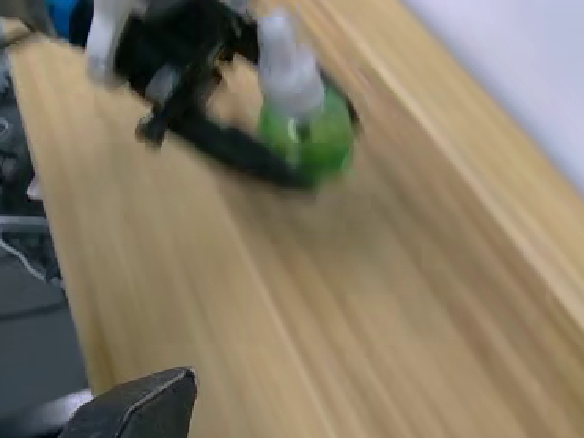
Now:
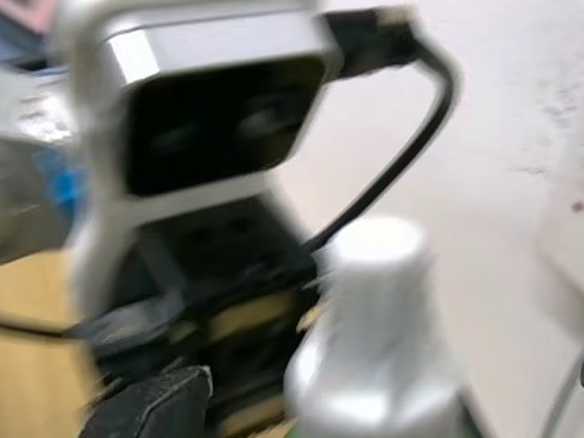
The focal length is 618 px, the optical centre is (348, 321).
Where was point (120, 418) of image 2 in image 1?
on the gripper
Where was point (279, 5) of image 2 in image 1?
out of view
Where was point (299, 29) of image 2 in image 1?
out of view
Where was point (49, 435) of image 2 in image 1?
[129, 231]
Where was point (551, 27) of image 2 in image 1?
out of view
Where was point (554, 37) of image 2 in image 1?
out of view
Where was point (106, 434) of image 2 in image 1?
on the gripper
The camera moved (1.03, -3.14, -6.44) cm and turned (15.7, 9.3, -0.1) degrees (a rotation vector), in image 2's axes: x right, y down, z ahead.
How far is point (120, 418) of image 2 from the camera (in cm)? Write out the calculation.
Same point in image 1: it moves with the camera, so can't triangulate
Depth by eye ≈ 7.9 cm
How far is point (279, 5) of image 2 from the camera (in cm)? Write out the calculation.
Same point in image 1: out of view, so can't triangulate
Depth by eye ≈ 11.7 cm
